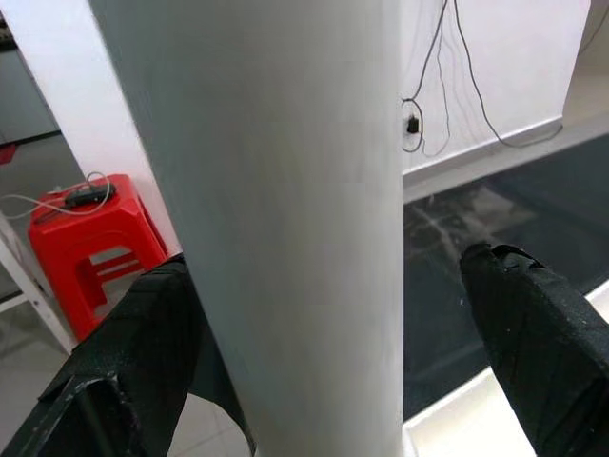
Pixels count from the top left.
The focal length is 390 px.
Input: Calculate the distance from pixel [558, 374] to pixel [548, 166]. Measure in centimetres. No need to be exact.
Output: 37 centimetres
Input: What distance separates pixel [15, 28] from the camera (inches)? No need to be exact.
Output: 37 inches
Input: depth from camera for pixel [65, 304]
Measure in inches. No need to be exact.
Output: 42 inches
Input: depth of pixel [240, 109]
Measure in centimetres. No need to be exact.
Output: 4 centimetres
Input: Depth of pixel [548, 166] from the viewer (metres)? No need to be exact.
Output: 0.37 metres
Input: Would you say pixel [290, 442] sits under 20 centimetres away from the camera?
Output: Yep
